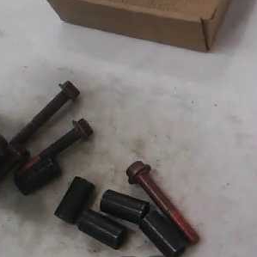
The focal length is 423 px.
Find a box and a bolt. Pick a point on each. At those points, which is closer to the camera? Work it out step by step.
Box: at (152, 22), depth ≈ 34.4 cm
Bolt: at (162, 202), depth ≈ 30.4 cm
Depths: 30.4 < 34.4
Answer: bolt
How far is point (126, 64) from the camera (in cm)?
37.0
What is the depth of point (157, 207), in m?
0.315
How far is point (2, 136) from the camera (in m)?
0.371
